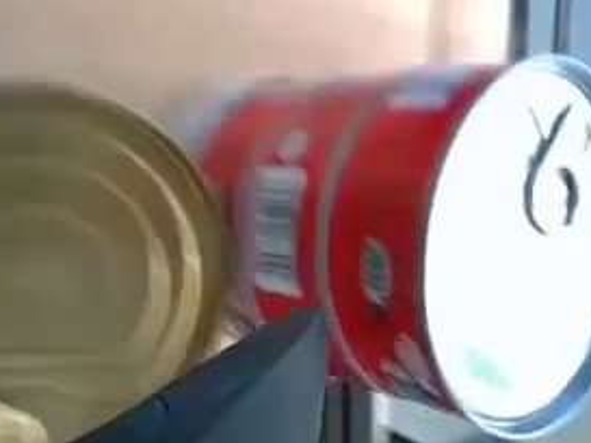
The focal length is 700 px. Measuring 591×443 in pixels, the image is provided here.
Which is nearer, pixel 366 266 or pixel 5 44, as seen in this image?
pixel 366 266

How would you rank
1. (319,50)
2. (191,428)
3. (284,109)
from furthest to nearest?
(319,50) > (284,109) > (191,428)

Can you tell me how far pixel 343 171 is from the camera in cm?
15.8

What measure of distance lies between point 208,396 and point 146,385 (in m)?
0.105

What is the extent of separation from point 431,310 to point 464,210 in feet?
0.072

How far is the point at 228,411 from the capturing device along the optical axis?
2.82 inches

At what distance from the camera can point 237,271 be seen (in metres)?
0.184

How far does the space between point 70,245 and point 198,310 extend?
0.033 metres

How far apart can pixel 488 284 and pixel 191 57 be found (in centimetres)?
13.4

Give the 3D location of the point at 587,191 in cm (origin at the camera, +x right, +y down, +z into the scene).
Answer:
(7.4, -0.8, 16.8)

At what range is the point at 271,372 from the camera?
81mm

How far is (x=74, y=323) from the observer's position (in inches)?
6.54

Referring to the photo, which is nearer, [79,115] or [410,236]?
[410,236]

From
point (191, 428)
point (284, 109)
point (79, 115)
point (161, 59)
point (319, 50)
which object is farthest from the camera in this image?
point (319, 50)

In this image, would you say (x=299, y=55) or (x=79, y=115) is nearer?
(x=79, y=115)

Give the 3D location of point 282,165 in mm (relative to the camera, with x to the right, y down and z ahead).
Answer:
(-2, -14, 175)

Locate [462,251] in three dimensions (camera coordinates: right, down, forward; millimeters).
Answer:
(35, 6, 144)

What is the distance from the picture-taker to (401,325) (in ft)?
0.473

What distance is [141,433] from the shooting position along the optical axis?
69mm

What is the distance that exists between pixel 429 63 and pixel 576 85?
14.3 centimetres

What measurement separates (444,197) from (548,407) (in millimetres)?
66

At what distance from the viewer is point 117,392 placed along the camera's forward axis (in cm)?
17.3

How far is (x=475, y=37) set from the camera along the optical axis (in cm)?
31.3
